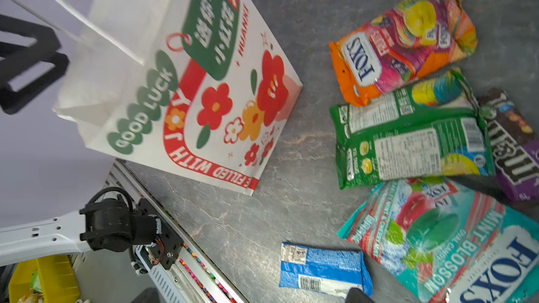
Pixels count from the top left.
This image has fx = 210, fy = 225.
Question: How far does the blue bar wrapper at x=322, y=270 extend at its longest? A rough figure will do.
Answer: Measured end to end, the blue bar wrapper at x=322, y=270 is approximately 12 centimetres.

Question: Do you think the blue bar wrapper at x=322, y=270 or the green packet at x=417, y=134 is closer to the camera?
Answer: Of the blue bar wrapper at x=322, y=270 and the green packet at x=417, y=134, nearest the camera position is the green packet.

